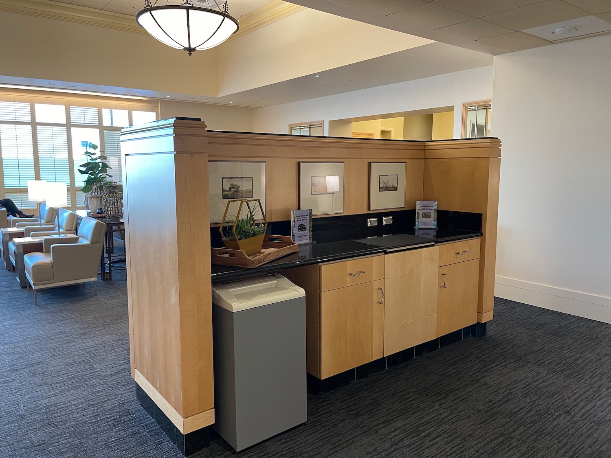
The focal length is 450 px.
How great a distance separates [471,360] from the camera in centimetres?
336

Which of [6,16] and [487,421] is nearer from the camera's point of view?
[487,421]

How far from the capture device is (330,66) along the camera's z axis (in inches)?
277

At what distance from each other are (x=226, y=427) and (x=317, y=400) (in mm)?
666

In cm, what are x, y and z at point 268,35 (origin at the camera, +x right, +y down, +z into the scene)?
(-70, -363, 848)

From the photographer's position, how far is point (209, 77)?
9852 millimetres

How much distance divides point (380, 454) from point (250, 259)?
119 centimetres

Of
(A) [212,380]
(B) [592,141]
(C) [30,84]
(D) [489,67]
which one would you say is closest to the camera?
(A) [212,380]

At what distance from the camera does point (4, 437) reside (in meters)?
2.42

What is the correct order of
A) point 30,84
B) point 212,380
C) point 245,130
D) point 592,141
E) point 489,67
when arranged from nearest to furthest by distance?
point 212,380 → point 592,141 → point 489,67 → point 30,84 → point 245,130

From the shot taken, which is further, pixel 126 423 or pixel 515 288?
pixel 515 288

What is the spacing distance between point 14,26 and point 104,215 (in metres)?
4.02

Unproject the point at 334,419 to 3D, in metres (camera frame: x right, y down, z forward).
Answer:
(0.16, 1.08, 2.57)

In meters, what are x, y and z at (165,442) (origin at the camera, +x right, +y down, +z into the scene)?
(-0.73, 1.12, 2.37)

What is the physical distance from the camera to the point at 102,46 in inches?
329

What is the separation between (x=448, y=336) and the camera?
366cm

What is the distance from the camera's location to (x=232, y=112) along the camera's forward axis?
462 inches

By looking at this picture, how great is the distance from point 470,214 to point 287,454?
2479 millimetres

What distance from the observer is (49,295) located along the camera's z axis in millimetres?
5195

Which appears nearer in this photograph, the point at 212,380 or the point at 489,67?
the point at 212,380

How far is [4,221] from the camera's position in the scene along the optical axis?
7.46 metres

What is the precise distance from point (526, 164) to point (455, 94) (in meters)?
2.58

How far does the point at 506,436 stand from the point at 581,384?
978 millimetres
